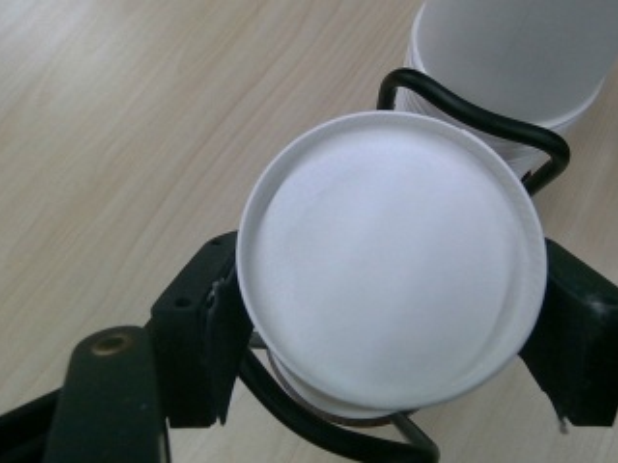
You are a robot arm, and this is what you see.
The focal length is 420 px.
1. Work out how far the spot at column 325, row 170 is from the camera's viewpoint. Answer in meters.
0.081 m.
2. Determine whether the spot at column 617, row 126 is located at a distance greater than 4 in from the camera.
Yes.
